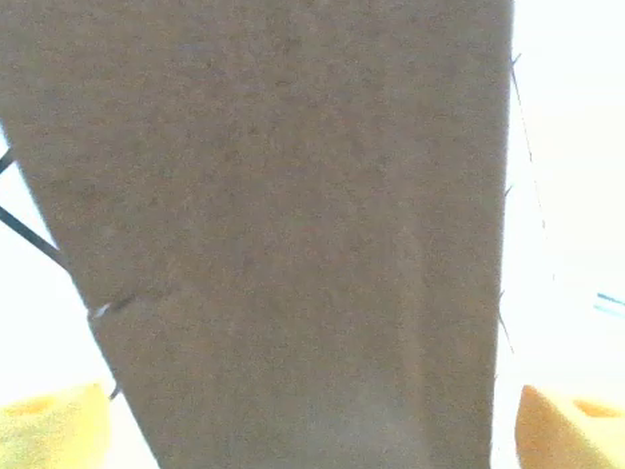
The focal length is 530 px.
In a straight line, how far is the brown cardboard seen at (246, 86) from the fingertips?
That's about 0.058 meters.
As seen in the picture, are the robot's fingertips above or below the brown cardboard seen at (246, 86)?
The robot's fingertips appear below the brown cardboard seen at (246, 86) in the picture.
